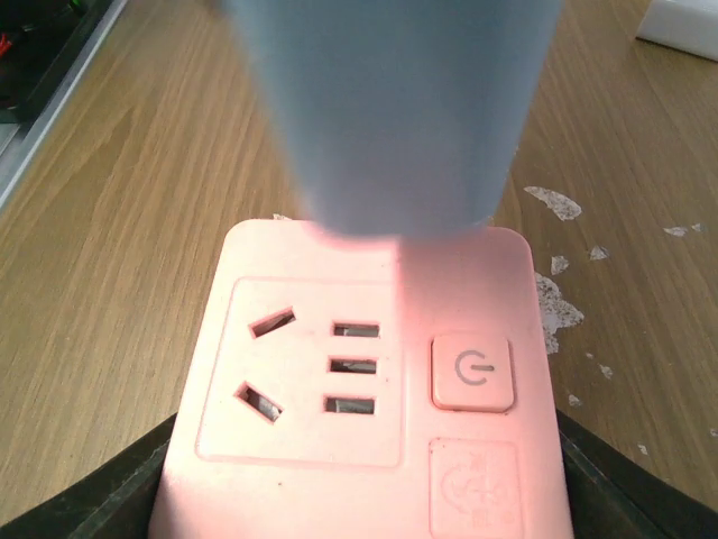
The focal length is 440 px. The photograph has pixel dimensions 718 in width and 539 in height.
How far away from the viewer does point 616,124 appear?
9.20 inches

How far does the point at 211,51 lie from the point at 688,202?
11.37 inches

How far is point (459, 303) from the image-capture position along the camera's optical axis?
75mm

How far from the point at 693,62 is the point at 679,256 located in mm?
153

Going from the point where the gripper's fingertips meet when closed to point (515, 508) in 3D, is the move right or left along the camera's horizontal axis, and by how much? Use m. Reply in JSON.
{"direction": "right", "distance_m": 0.021}

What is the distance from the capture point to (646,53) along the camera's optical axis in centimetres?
26.7

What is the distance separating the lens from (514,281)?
0.254 ft

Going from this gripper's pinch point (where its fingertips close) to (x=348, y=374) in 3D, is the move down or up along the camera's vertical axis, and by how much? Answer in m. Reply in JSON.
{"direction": "up", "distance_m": 0.016}

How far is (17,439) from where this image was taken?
0.155 m

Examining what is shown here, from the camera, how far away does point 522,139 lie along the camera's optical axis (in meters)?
0.229

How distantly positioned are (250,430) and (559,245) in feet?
0.546

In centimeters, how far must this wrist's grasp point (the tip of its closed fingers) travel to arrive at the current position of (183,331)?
10.8

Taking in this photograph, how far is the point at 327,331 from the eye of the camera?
0.074 meters

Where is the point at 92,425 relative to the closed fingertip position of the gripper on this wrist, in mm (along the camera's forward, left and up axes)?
(61, 97, -23)

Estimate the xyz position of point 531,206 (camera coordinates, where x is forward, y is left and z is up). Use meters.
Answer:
(0.205, -0.080, 0.030)

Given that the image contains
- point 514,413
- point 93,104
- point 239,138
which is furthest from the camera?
point 93,104

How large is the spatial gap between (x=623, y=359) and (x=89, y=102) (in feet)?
1.021

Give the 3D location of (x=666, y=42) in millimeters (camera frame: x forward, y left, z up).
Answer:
(265, -187, 140)

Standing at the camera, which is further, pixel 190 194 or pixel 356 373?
pixel 190 194

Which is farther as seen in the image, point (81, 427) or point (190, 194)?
point (190, 194)

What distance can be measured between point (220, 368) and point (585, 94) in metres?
0.259

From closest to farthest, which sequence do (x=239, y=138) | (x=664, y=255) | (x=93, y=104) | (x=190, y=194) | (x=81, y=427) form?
(x=81, y=427) → (x=664, y=255) → (x=190, y=194) → (x=239, y=138) → (x=93, y=104)

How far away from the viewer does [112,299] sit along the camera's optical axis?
0.186 metres

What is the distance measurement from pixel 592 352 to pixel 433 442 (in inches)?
4.98

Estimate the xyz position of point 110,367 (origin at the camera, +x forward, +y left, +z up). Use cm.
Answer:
(16.9, 9.7, -3.7)

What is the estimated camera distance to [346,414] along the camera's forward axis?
0.220 ft

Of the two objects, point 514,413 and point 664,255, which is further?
point 664,255
